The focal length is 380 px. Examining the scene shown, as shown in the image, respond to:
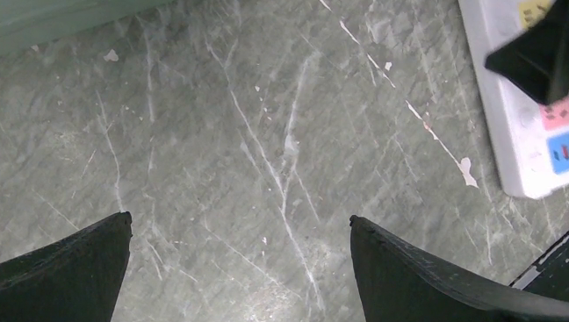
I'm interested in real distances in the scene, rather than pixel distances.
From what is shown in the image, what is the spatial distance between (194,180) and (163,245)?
69mm

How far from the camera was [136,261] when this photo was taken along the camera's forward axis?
0.347 meters

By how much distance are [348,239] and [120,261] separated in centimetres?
27.5

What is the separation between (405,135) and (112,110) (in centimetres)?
28.0

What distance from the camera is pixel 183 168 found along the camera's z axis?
1.152ft

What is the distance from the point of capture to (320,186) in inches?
14.61

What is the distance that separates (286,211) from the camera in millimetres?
367

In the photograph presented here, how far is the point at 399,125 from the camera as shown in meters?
0.381

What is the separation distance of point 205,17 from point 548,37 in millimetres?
274

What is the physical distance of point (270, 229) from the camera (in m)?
0.365

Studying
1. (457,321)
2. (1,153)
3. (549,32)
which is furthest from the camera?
(1,153)

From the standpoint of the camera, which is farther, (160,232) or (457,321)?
(160,232)

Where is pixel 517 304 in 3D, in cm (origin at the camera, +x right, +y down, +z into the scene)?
(4.2, 2.6, 7.1)

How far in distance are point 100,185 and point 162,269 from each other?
99 millimetres

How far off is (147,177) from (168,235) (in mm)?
58

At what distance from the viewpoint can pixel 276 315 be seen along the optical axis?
369 mm

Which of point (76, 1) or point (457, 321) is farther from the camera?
point (76, 1)

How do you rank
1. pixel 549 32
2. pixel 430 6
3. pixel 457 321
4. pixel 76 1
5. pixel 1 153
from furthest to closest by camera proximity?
pixel 430 6, pixel 1 153, pixel 549 32, pixel 76 1, pixel 457 321

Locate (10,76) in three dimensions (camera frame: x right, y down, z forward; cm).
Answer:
(-24.9, -7.7, 32.6)

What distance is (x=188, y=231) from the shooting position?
353 millimetres

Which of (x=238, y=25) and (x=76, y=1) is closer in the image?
(x=76, y=1)

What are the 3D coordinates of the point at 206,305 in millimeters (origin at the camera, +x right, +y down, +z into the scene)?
(-76, 141, 358)

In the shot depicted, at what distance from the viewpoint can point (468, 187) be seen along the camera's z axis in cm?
39.4
